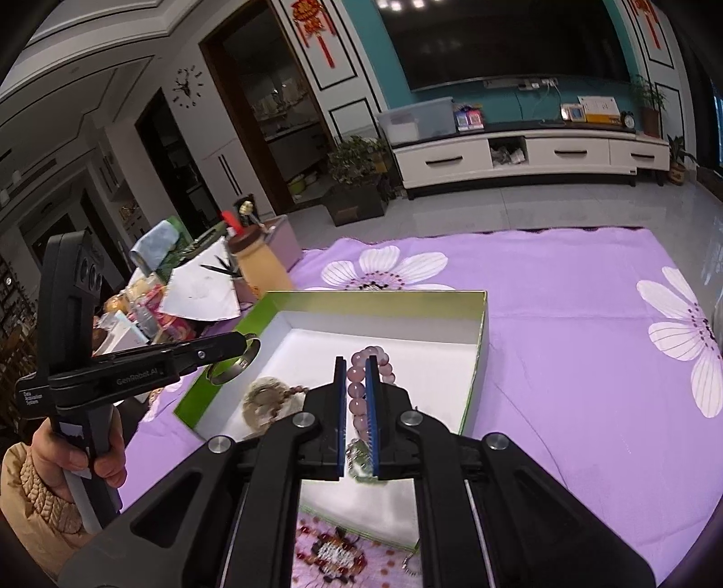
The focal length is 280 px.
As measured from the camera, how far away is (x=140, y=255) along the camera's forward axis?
490 mm

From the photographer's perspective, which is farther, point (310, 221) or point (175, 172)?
point (175, 172)

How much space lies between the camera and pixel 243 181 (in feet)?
8.25

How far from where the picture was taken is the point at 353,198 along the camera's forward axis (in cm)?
174.0

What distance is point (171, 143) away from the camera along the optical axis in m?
3.02

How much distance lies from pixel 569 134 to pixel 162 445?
2062 millimetres

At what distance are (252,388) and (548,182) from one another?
6.147 ft

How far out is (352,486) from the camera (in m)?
0.20

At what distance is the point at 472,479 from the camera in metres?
0.06

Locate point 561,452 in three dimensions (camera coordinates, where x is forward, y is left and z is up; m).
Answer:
(0.150, -0.163, -0.126)

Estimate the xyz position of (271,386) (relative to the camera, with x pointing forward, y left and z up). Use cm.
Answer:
(27.9, 9.2, -9.9)

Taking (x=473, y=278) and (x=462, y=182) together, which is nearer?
(x=473, y=278)

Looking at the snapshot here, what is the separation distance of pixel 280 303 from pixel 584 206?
161.0 cm

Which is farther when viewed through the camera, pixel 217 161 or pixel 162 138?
pixel 162 138

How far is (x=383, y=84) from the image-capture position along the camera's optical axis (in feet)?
5.05

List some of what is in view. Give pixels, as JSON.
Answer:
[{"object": "pink bead bracelet", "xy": [356, 391]}]

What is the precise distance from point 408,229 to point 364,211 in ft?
1.31

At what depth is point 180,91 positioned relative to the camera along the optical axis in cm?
187.1
